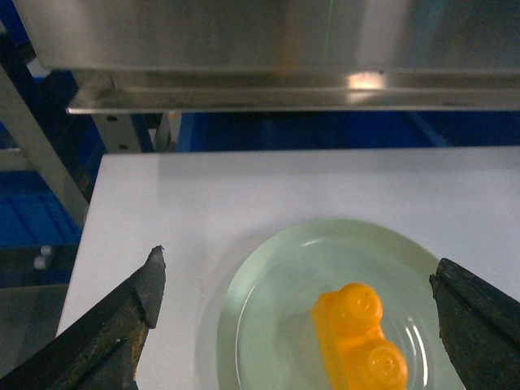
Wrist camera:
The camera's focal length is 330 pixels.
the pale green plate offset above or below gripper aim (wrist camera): down by 12 centimetres
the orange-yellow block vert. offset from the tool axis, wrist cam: down by 9 centimetres
